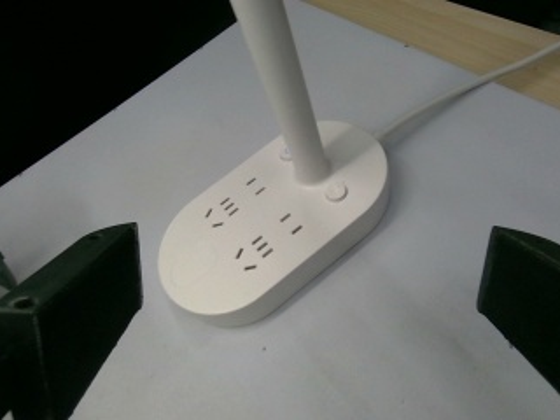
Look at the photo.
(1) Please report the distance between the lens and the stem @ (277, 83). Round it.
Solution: 19 centimeters
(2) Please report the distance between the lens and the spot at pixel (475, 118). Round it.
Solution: 29 centimeters
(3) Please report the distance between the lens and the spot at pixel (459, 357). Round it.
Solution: 21 centimeters
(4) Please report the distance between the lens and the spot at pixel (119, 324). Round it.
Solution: 8 centimeters
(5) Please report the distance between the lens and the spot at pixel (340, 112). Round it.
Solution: 34 centimeters
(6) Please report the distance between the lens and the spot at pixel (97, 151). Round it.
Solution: 40 centimeters
